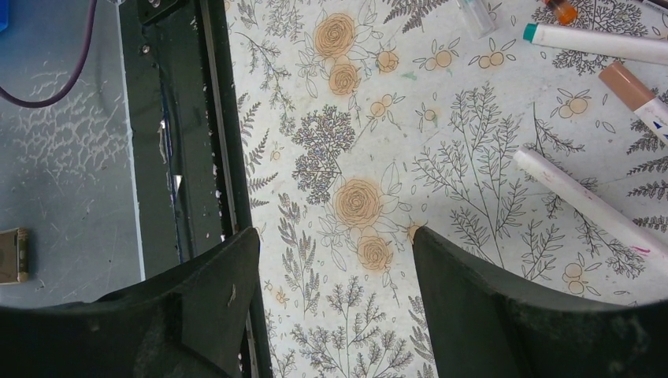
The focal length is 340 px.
From the camera, how far is the spot at (39, 20)? Reply in plain English.
=> Seen from the camera, the spot at (39, 20) lies at a depth of 510 mm.
Depth estimate for the white marker at (591, 205), please. Reply in plain English.
=> The white marker at (591, 205) lies at roughly 205 mm from the camera.
The spot at (480, 169) nearer to the lens than the spot at (135, 320)? Answer yes or no.
=> no
Which is the closer of the two, the spot at (422, 253) or the spot at (157, 36)? Reply in plain English.
=> Of the spot at (422, 253) and the spot at (157, 36), nearest the camera position is the spot at (422, 253).
how far the spot at (422, 253) from the white marker at (591, 205)
Reply in plain English.
=> The distance separating the spot at (422, 253) and the white marker at (591, 205) is roughly 142 mm.
Of the two, the spot at (143, 188) and the spot at (511, 231), which is closest to the camera? Reply in plain English.
=> Of the spot at (143, 188) and the spot at (511, 231), the one in front from the camera's view is the spot at (511, 231).
dist the spot at (135, 320) to the spot at (39, 20)? Reply in plain English.
=> The spot at (135, 320) and the spot at (39, 20) sit about 673 mm from each other.
What's the distance between the spot at (511, 231) and the spot at (480, 169)? Reply in plain English.
=> distance from the spot at (511, 231) to the spot at (480, 169) is roughly 47 mm
